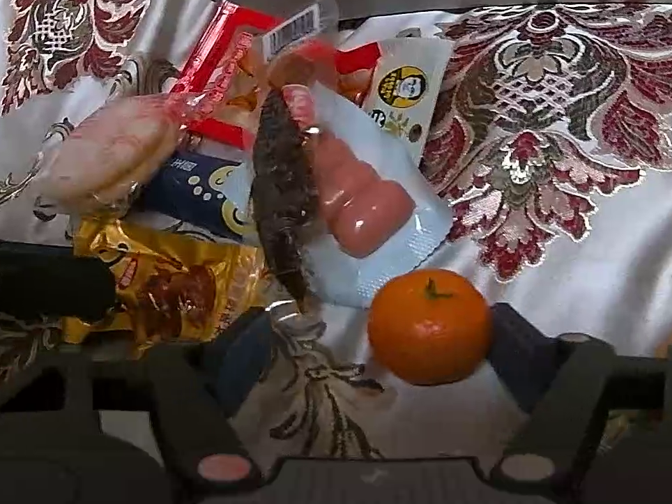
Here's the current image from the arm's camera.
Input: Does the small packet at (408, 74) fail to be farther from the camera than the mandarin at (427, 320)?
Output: no
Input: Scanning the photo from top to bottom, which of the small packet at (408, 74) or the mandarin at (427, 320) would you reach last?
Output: the mandarin
